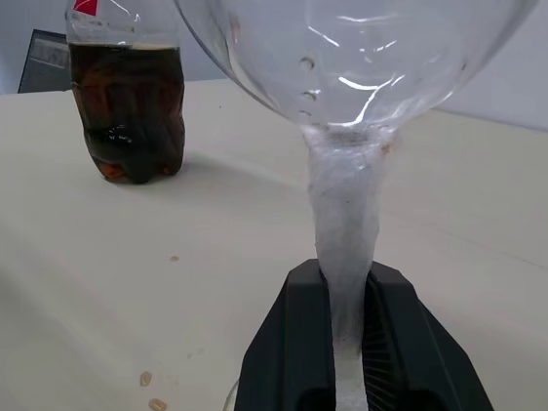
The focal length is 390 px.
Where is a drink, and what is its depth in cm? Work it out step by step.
Position in the image: (127, 88)
Endpoints: (126, 46), (129, 179)
Size in the image = sqrt((129 - 126)^2 + (179 - 46)^2) = 133 px
Real size ≈ 8.0 cm
Depth = focal length * real size / size in the image = 390 * 8.0 / 133 = 23.5 cm
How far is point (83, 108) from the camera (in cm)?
23.2
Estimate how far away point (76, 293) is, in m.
0.158
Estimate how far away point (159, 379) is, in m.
0.124
